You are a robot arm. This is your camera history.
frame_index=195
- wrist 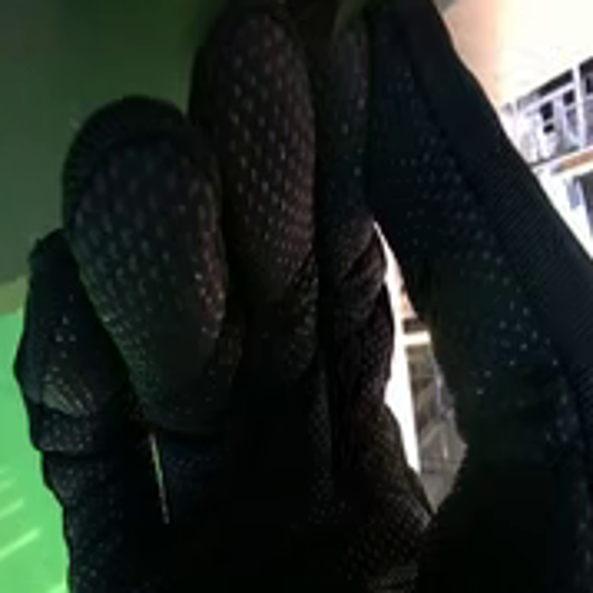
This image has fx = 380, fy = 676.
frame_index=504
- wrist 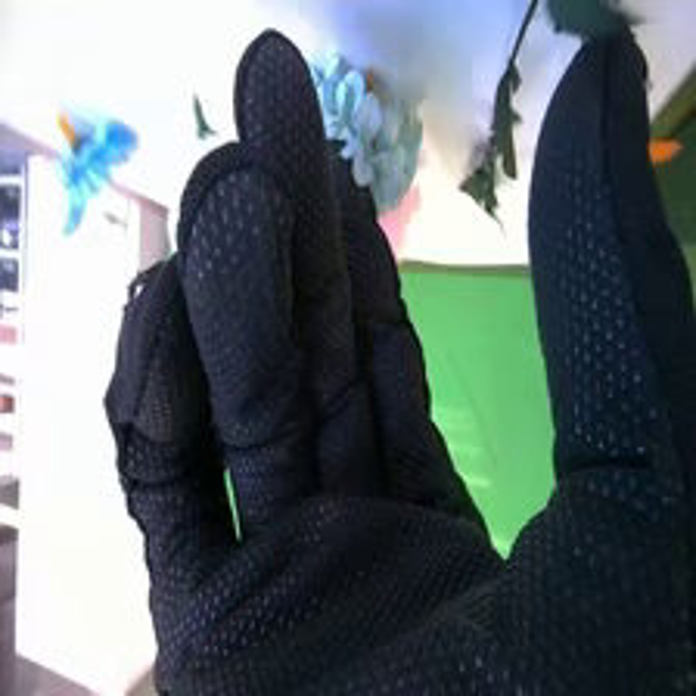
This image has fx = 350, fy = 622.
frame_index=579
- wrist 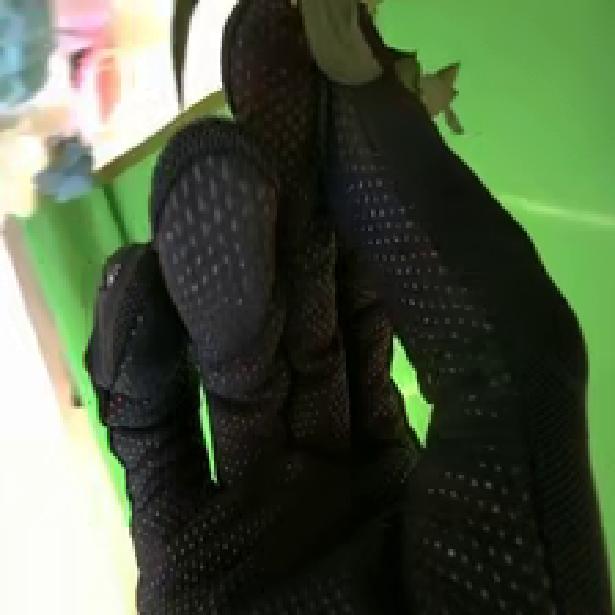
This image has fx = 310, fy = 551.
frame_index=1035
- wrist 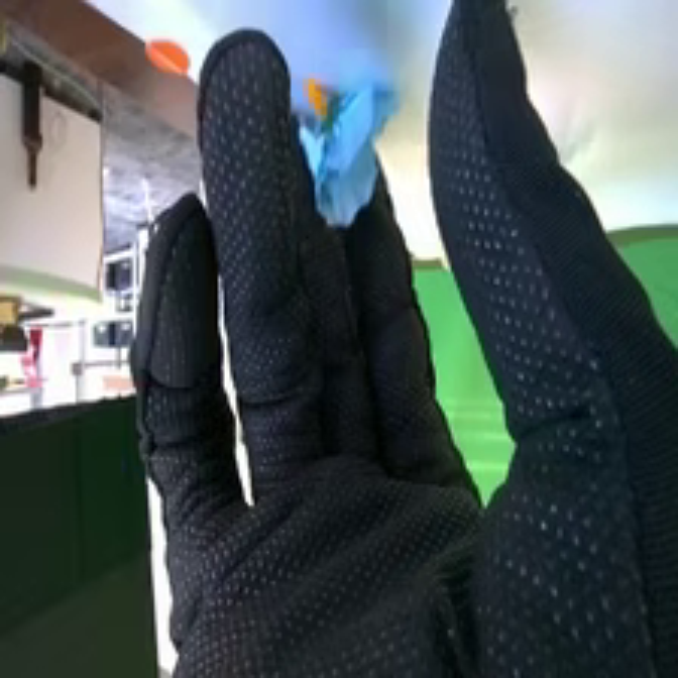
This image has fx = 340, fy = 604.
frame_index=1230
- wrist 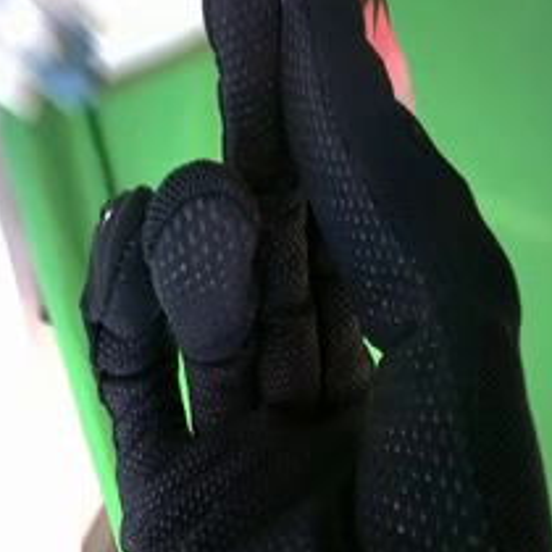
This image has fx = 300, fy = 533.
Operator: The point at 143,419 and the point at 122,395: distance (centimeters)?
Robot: 0.8 cm
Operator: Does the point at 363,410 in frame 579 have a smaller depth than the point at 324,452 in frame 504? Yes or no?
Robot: no
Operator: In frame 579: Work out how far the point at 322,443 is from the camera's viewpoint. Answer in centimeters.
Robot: 9.2 cm
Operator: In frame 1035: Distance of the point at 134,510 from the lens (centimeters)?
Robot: 56.7 cm
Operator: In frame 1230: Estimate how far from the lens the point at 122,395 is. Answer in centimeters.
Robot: 10.0 cm
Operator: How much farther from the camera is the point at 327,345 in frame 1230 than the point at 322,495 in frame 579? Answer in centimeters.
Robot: 2.4 cm
